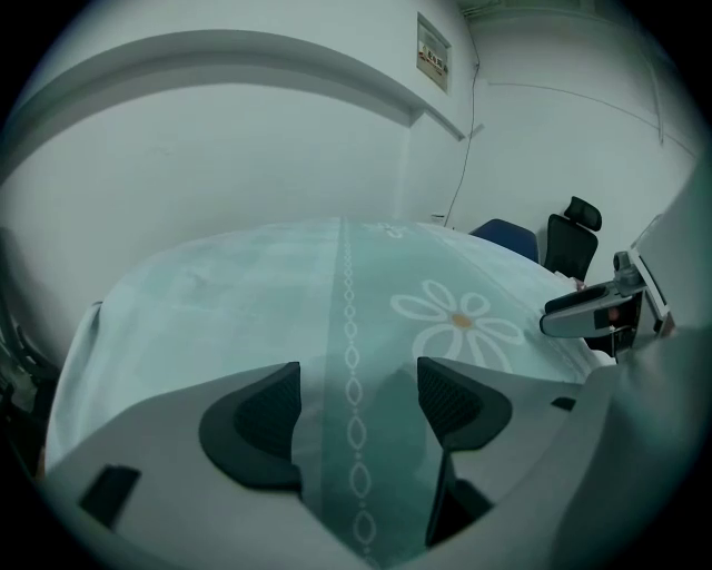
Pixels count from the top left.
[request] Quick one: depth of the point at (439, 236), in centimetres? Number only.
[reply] 44.1
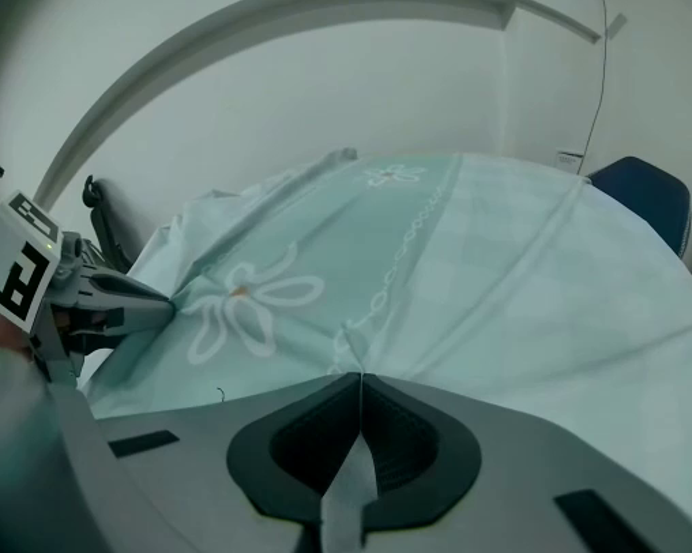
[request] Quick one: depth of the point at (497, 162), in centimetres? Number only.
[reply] 36.8
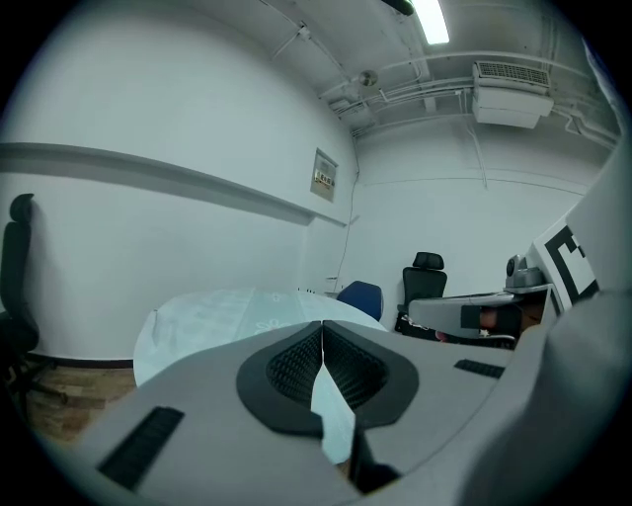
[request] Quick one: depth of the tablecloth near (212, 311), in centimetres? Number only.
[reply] 52.8
